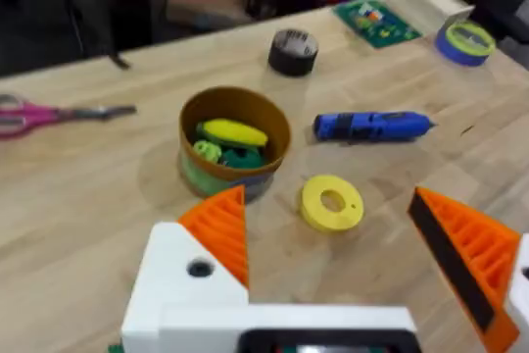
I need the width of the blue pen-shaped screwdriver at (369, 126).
4.4 centimetres
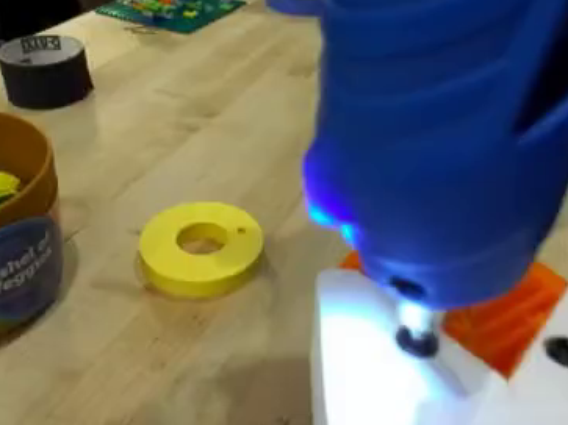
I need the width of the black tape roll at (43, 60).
8.0 centimetres
